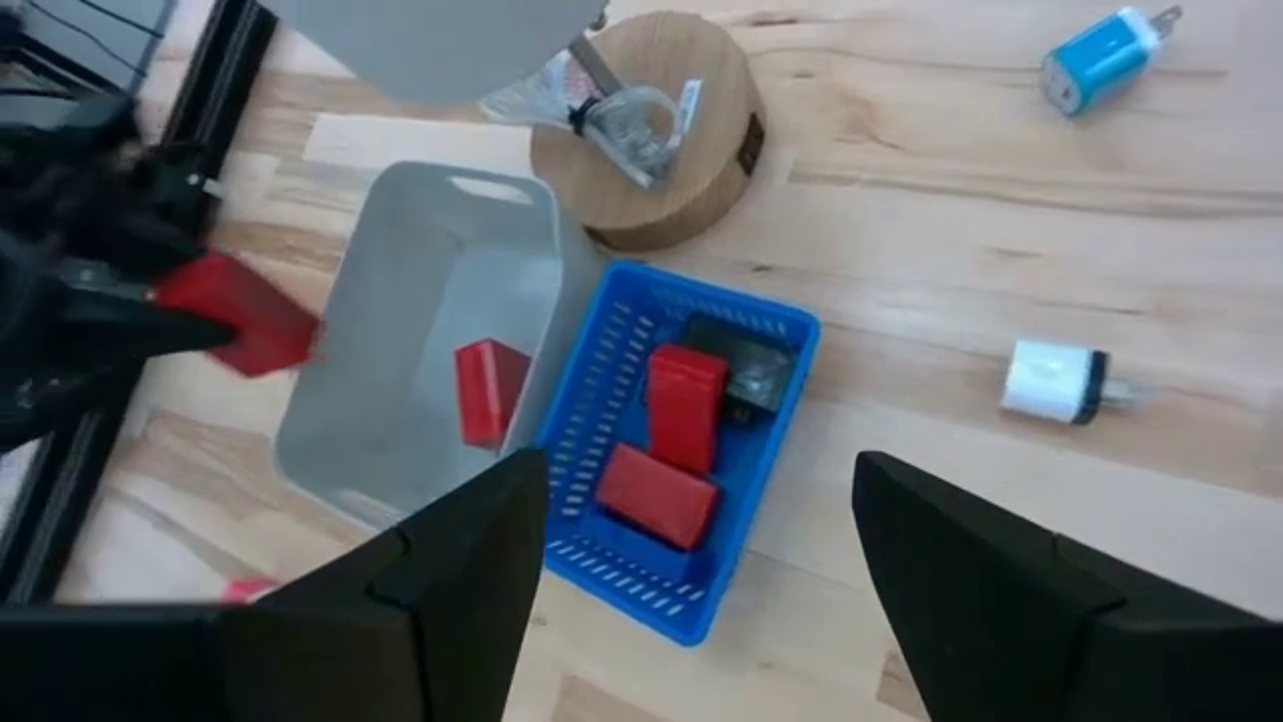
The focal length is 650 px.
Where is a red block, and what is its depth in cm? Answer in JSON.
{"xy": [666, 500], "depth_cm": 33.1}
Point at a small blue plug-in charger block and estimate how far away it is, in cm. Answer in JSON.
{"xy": [1093, 67], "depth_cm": 28.8}
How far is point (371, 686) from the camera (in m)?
0.052
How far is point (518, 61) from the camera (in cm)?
22.6
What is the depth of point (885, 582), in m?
0.094
